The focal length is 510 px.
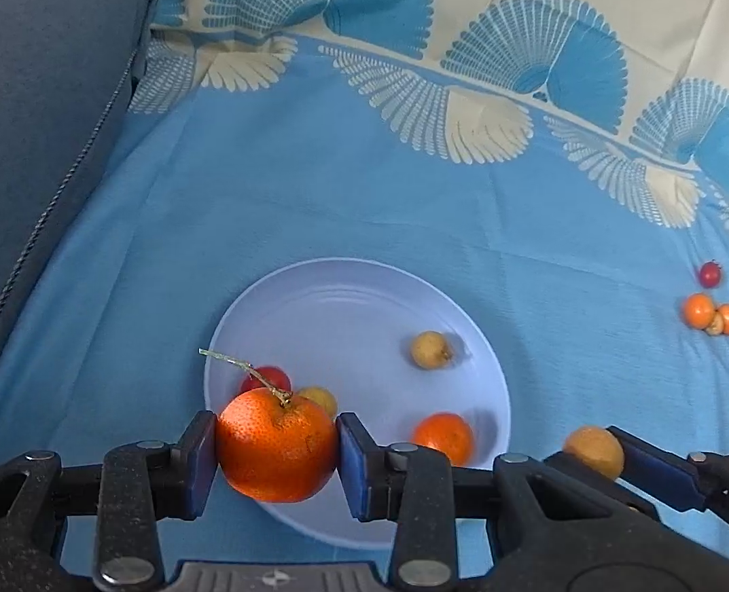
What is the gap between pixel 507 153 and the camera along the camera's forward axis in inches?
20.63

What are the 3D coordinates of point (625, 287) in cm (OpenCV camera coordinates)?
(26.2, -0.9, 45.8)

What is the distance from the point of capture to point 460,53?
0.54 m

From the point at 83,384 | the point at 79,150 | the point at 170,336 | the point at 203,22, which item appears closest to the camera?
the point at 83,384

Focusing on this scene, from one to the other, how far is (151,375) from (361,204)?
221 mm

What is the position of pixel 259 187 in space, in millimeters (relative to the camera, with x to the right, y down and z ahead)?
(-84, -88, 396)

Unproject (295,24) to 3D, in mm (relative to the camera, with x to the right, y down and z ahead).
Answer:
(-65, -294, 488)

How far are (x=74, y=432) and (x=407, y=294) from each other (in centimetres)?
23.6

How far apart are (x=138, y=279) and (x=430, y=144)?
30.8 centimetres

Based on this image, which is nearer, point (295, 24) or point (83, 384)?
point (83, 384)

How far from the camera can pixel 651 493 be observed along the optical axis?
164mm

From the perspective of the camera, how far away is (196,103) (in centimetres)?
42.8

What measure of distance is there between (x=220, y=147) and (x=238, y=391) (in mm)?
227

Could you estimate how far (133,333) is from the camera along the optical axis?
0.973ft

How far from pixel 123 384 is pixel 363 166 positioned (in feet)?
0.91

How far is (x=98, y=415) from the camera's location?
0.850 ft

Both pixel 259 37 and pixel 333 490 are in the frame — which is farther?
pixel 259 37

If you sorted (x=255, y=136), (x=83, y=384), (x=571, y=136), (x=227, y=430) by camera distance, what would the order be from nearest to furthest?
1. (x=227, y=430)
2. (x=83, y=384)
3. (x=255, y=136)
4. (x=571, y=136)

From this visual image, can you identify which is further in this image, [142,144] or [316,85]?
[316,85]

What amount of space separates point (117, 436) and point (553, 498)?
0.820 ft

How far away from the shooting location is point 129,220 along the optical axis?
0.34 m

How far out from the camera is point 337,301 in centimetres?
34.3

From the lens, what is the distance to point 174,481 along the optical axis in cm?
9.3
